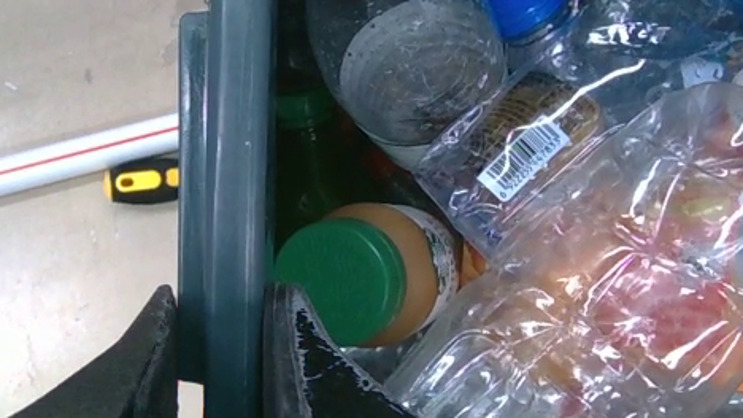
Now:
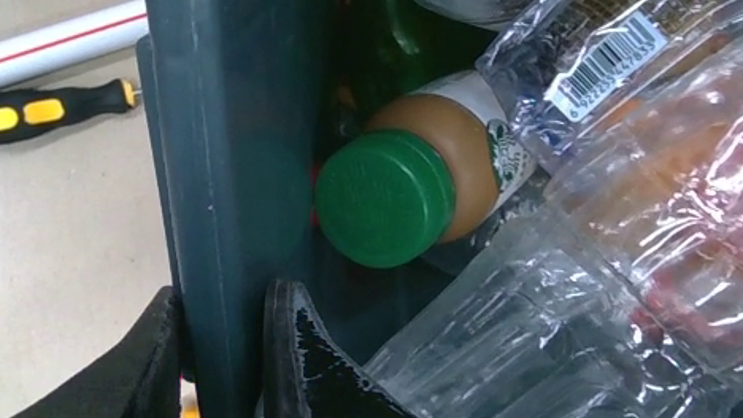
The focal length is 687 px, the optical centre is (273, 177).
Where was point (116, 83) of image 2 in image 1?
hidden
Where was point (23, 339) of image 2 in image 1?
hidden
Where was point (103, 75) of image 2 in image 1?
hidden
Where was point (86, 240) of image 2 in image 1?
hidden
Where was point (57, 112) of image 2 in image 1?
hidden
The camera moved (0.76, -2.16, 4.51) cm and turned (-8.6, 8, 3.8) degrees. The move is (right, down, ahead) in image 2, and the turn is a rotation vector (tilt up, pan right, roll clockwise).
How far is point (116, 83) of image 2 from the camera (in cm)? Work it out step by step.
Match in image 1: hidden, so can't triangulate
Estimated depth ≈ 41.9 cm
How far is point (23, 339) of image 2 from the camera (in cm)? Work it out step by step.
Match in image 1: hidden, so can't triangulate
Estimated depth ≈ 41.3 cm
